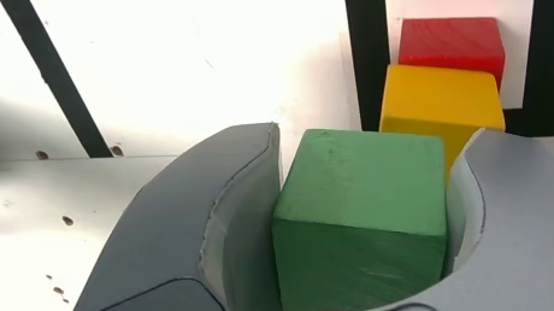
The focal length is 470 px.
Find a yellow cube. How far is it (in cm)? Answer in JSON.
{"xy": [447, 104], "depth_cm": 16.4}
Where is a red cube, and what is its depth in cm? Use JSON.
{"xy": [451, 43], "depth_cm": 19.1}
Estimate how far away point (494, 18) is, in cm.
20.6
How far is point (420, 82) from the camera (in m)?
0.176
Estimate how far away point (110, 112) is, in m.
0.294
